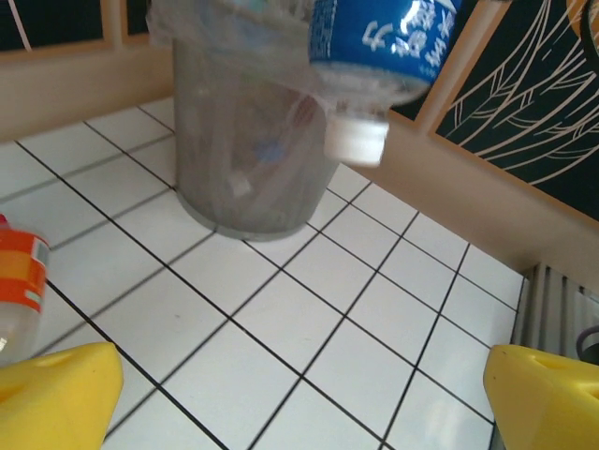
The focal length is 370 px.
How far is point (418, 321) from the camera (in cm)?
48.2
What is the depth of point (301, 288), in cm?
46.8
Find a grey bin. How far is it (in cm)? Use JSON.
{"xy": [255, 172], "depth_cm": 41.2}
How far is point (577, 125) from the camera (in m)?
0.54
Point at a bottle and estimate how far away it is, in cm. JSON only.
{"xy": [377, 52], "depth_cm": 15.3}
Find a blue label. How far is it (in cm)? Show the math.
Pixel: (400, 37)
Edge pixels: (311, 29), (448, 42)
Size in the image = √((448 − 311)² + (42 − 29)²) = 138 px
Actual size ≈ 6.1 cm
Depth = focal length × actual size ÷ size in the image = 370 × 6.1 ÷ 138 = 16.4 cm
